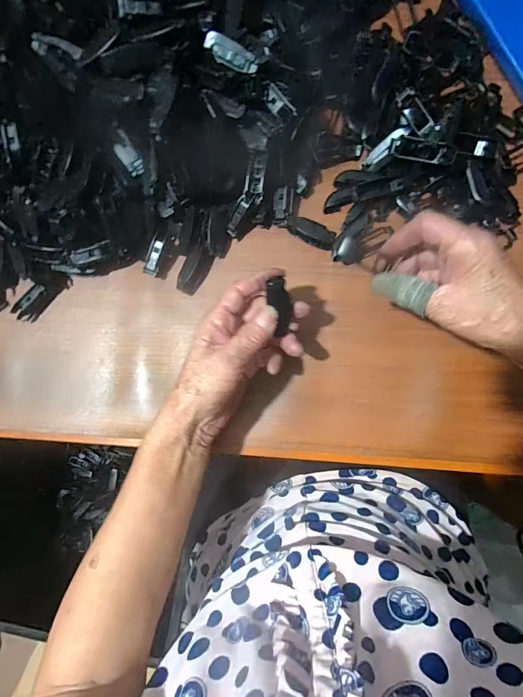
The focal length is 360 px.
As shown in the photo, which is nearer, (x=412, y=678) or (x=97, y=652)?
(x=412, y=678)

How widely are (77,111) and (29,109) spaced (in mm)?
47

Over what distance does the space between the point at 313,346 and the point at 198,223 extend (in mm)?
166

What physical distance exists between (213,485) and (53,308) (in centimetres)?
29.1

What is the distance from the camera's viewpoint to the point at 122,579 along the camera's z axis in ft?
0.892

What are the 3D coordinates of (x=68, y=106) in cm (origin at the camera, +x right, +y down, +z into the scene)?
(-16.9, -21.3, 31.7)

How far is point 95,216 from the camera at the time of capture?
1.086 feet

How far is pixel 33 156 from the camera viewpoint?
1.108 ft

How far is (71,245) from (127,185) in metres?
0.079

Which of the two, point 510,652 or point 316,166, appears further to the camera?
point 316,166

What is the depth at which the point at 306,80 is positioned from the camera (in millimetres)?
354

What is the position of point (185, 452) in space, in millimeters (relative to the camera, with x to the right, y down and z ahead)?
(-60, 83, 286)

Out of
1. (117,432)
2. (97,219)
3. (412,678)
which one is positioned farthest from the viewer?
(117,432)

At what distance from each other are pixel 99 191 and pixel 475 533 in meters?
0.887

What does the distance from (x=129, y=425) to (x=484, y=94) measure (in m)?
0.487

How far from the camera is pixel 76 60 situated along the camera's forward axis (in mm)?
305

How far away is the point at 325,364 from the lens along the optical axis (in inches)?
14.12

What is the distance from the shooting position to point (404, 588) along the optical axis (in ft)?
0.929

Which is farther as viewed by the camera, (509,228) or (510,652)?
(509,228)

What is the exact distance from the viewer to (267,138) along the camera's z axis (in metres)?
0.341

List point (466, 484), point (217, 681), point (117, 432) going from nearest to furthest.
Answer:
point (217, 681) < point (117, 432) < point (466, 484)

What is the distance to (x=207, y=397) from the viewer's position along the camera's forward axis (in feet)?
0.882

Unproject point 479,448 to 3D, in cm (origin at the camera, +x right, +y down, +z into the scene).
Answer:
(21.4, 9.8, 35.5)
